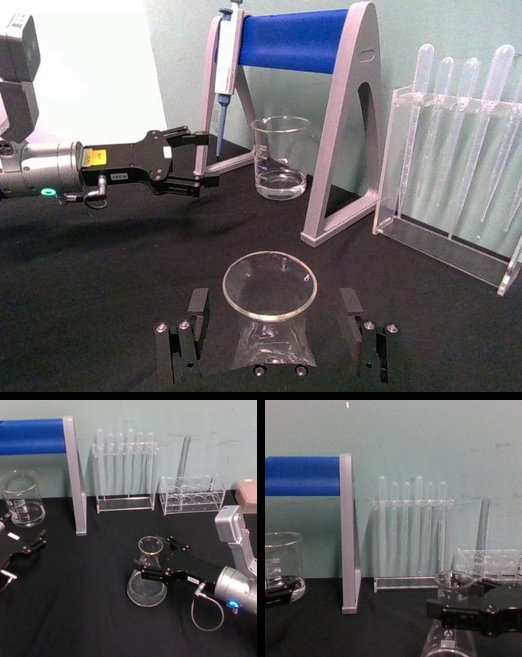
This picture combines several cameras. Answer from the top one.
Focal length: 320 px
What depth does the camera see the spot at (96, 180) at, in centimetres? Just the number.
35.0
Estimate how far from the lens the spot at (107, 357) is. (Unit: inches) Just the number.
11.1
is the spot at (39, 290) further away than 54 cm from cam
Nope
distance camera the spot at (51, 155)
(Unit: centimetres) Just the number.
32.7
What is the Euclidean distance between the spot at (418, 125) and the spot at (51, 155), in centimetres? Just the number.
41.0
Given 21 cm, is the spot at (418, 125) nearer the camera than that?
Nope
